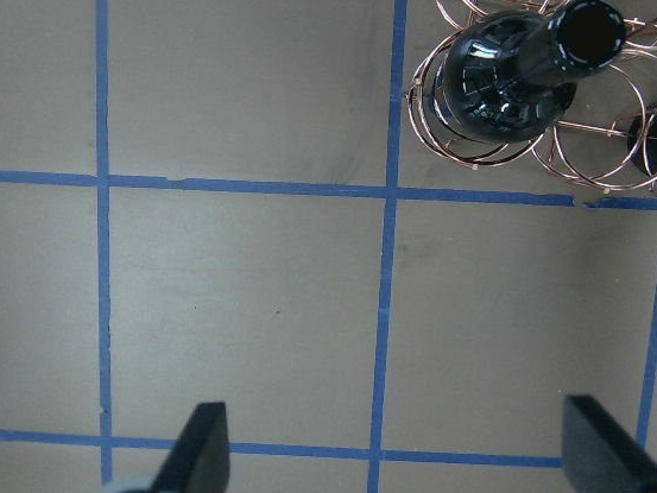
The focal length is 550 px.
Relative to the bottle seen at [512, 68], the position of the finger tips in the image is lower.
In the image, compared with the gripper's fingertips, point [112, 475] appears lower.
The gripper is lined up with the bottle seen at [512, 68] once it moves 0.064 metres right and 0.115 metres up.
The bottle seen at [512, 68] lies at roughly 0.258 metres from the camera.
